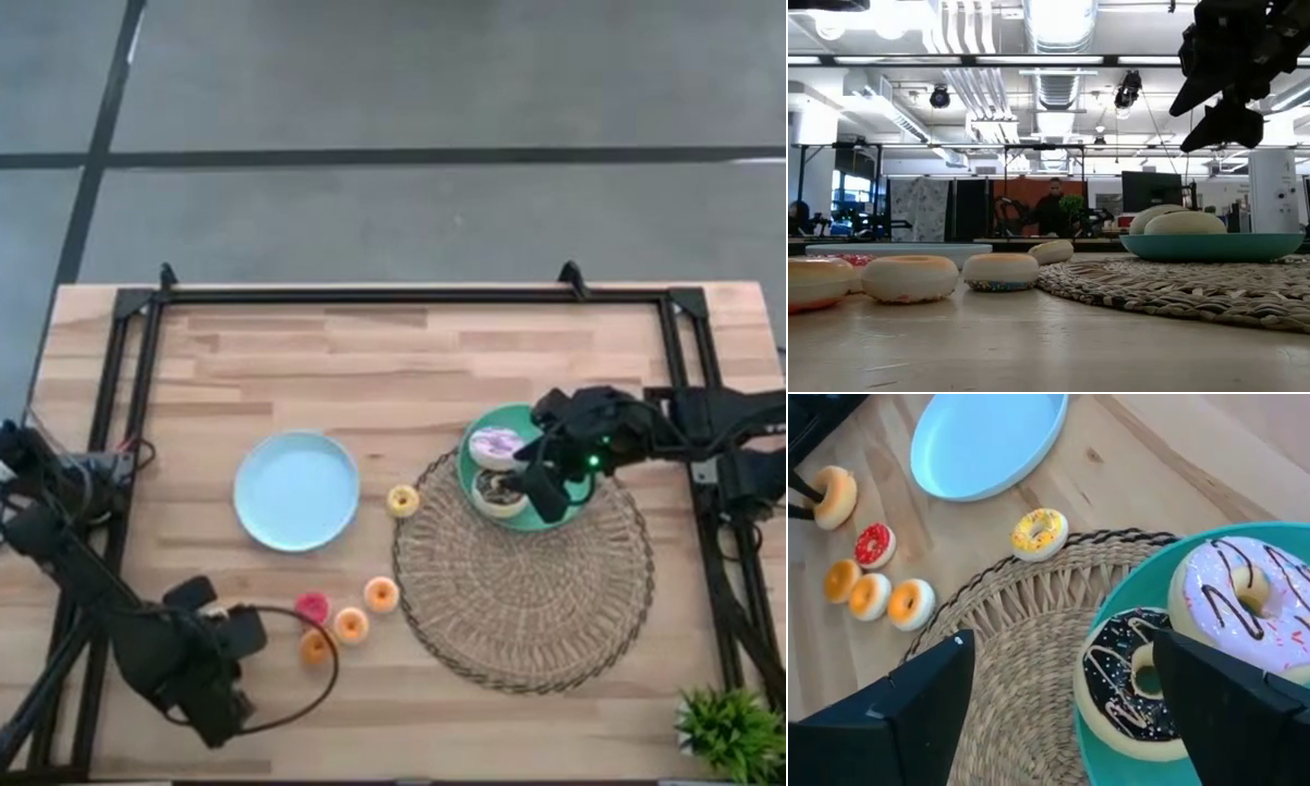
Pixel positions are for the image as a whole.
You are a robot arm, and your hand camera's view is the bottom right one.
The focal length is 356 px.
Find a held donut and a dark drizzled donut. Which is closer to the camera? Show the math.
Held donut: at (834, 496), depth ≈ 42.3 cm
Dark drizzled donut: at (1130, 685), depth ≈ 18.6 cm
Depths: 18.6 < 42.3
Closer: dark drizzled donut
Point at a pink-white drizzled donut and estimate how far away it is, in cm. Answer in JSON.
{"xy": [1253, 606], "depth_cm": 17.7}
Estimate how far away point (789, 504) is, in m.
0.416
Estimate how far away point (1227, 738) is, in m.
0.073
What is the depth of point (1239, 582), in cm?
17.5
